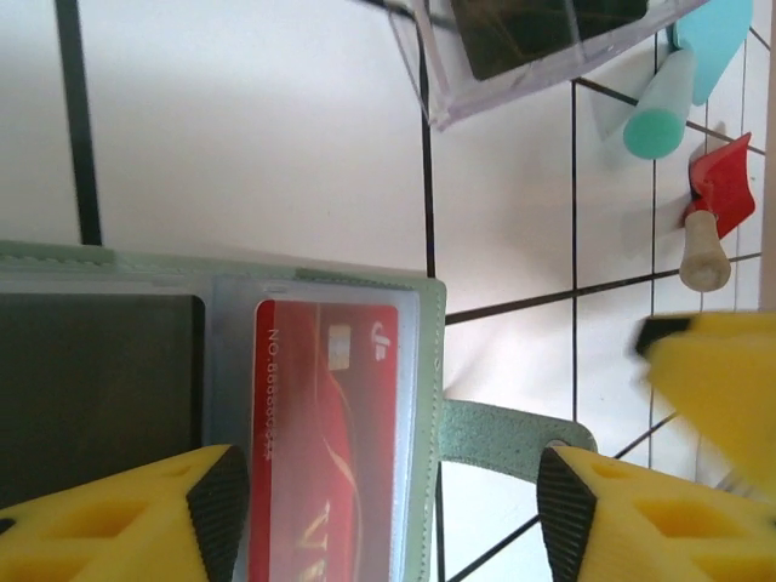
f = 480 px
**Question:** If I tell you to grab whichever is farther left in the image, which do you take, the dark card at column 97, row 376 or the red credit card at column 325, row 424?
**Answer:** the dark card

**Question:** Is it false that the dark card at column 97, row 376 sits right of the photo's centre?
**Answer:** yes

